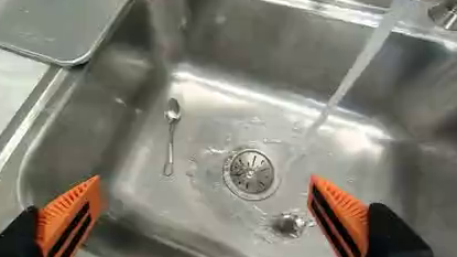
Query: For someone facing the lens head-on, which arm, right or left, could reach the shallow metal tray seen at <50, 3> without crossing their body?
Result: right
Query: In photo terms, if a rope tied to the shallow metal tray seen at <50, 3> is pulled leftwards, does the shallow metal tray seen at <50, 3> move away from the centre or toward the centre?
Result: away from the centre
